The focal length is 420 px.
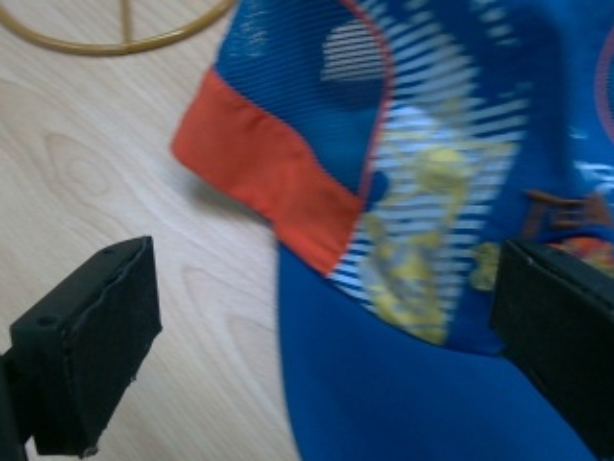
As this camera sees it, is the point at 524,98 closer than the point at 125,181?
Yes

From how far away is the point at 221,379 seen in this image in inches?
6.07

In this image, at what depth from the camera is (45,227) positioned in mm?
173

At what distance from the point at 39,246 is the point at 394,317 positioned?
0.146 meters

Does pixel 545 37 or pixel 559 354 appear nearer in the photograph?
pixel 559 354

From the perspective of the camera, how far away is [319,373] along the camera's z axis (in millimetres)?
151

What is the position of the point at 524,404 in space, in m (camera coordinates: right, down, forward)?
(0.073, 0.058, 0.142)

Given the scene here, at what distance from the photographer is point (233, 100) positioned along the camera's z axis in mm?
153

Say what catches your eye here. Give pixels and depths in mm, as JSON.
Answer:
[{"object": "cap", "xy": [461, 156], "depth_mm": 121}]

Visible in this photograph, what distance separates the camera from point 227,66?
149 millimetres

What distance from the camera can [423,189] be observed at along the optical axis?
0.412 feet

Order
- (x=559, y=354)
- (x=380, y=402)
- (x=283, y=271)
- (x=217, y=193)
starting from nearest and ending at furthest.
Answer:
(x=559, y=354) < (x=380, y=402) < (x=283, y=271) < (x=217, y=193)

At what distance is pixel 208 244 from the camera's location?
0.177 m

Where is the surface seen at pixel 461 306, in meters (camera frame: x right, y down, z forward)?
(0.045, 0.022, 0.123)

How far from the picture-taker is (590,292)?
70mm

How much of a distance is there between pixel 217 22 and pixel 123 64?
0.195ft

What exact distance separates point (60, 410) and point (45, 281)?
122 mm

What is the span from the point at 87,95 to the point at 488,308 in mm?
205
